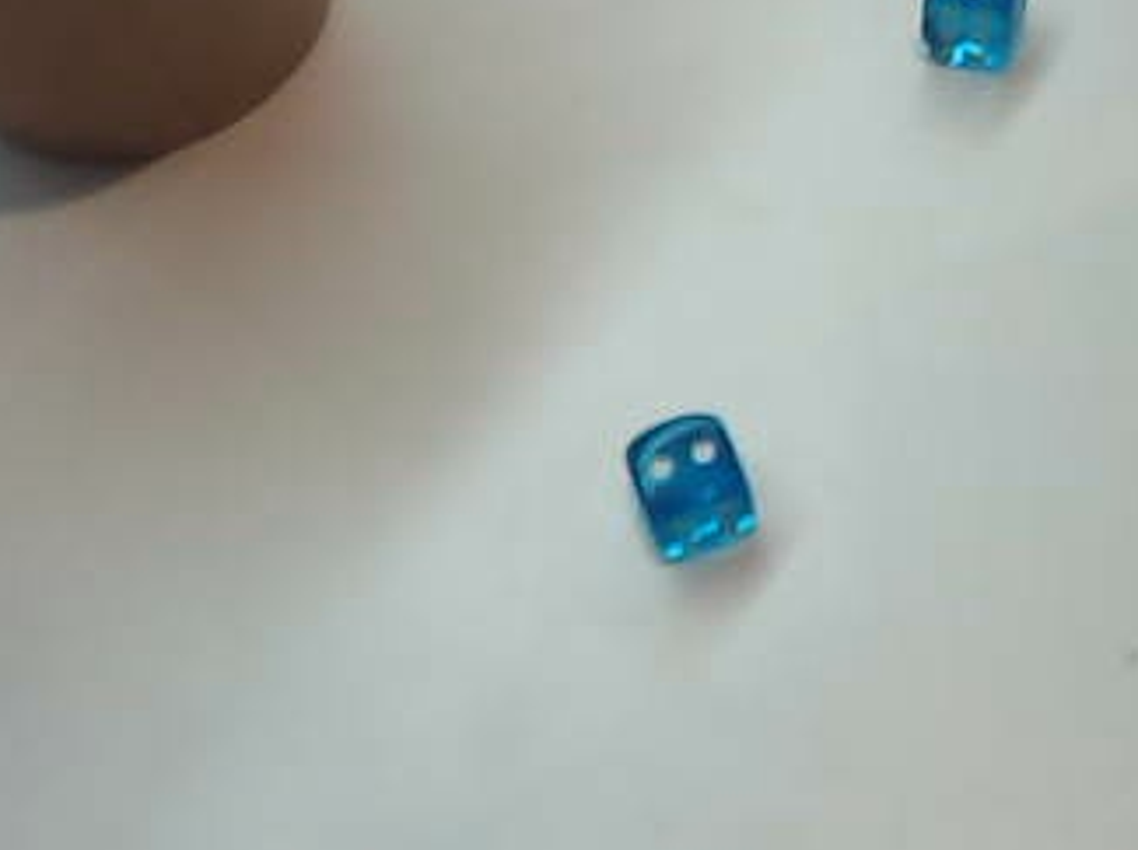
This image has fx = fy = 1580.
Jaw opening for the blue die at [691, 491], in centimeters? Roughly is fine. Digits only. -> 1
